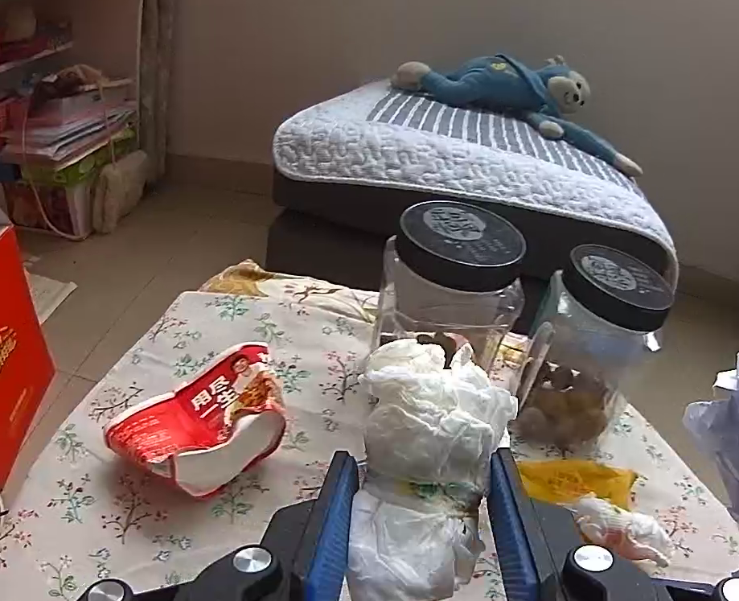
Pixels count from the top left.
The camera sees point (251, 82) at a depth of 115.6 centimeters.
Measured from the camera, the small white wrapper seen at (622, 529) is 29.6 centimeters away.
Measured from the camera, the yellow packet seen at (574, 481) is 34.6 centimeters away.
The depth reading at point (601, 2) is 89.6 centimeters.
